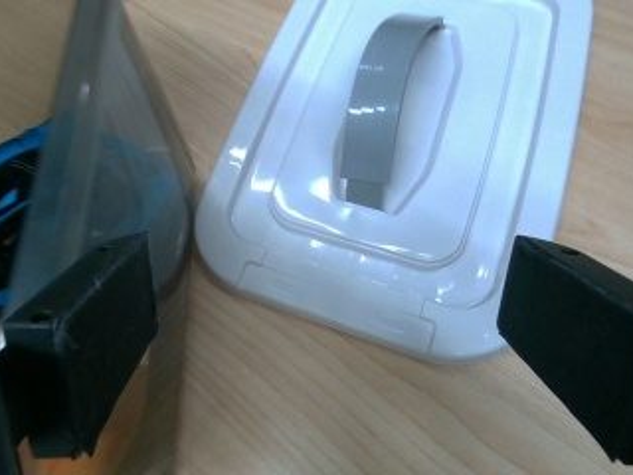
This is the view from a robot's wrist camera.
<question>Can you tell me whether the spot at pixel (188, 242) or the spot at pixel (618, 438) is closer to the camera?</question>
<answer>the spot at pixel (618, 438)</answer>
<question>What's the spatial distance between the spot at pixel (558, 228) and the spot at pixel (505, 224)? (in centimeters)</question>
<answer>about 2.8 centimetres</answer>
<question>distance from camera to the spot at pixel (517, 97)? (in centimeters)</question>
<answer>about 23.4 centimetres</answer>
<question>How far off is the spot at pixel (293, 139) from whoever took this picture? (in centimeters)</question>
<answer>about 24.0 centimetres</answer>
<question>Estimate, in the real 3D scene, the distance from the spot at pixel (517, 97) to the spot at pixel (618, 438). (in centimeters)</question>
<answer>about 20.1 centimetres</answer>
<question>how far away is the spot at pixel (188, 242) from the spot at pixel (293, 139)
(in centimeters)</question>
<answer>about 8.1 centimetres</answer>
<question>distance from camera to the spot at pixel (558, 228)? (in centimeters)</question>
<answer>about 21.6 centimetres</answer>
